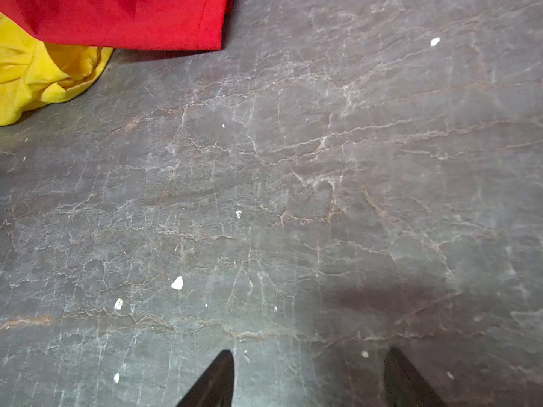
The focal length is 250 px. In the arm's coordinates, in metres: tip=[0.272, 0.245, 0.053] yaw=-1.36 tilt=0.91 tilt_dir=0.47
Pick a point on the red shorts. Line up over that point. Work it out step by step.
Red shorts: at (125, 23)
Where the gripper would land: (328, 355)
Error right in the image ≈ -0.175 m
Error up in the image ≈ 0.266 m
Image right, in the arm's axes = (cos(yaw), sin(yaw)) = (cos(-1.36), sin(-1.36)) = (0.209, -0.978)
Image up, in the arm's axes = (-sin(yaw), cos(yaw)) = (0.978, 0.209)
Move = error right × image right + error up × image up = -0.175 × (0.209, -0.978) + 0.266 × (0.978, 0.209) = (0.224, 0.227) m
New position = tip + move = (0.272, 0.245) + (0.224, 0.227) = (0.496, 0.472) m
Distance to move = √(0.224² + 0.227²) = 0.319 m
Lined up already (within 0.02 m)? 0.319 ≥ 0.02, so no
